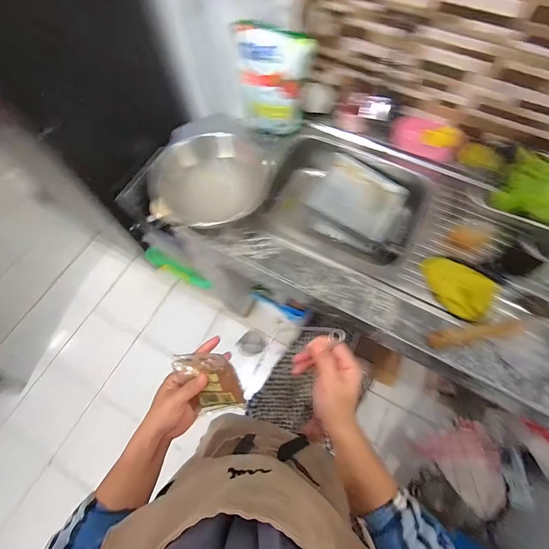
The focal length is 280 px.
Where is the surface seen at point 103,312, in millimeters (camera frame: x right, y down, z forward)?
(-898, 201, 1483)

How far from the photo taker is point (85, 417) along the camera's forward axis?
1290 mm

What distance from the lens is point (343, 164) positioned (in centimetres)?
86.2

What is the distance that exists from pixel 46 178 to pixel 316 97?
1584 mm

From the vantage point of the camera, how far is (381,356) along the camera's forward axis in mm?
1271

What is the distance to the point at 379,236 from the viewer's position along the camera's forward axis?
79.4 centimetres

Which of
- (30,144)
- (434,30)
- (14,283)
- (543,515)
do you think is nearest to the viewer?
(434,30)

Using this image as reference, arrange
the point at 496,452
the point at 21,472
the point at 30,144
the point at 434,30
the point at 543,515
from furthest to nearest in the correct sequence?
the point at 30,144, the point at 21,472, the point at 543,515, the point at 496,452, the point at 434,30

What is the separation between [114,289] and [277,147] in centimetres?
119.6

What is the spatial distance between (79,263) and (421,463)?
1.984 metres

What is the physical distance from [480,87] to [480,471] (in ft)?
3.583

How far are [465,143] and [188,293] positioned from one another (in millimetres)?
1306

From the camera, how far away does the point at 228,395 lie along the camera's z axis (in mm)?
389

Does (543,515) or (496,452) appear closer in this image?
(496,452)

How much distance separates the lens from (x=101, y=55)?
1.096m

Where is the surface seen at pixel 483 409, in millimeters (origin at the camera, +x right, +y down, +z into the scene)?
(678, 440, 919)

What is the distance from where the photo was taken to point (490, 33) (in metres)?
0.589

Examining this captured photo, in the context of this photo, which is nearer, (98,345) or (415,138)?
(415,138)

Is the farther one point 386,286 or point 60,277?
point 60,277

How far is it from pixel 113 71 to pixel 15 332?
1378mm

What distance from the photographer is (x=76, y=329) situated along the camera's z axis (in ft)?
4.769

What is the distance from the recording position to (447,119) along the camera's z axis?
2.472 feet

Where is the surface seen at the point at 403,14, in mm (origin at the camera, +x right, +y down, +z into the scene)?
(286, -579, 630)
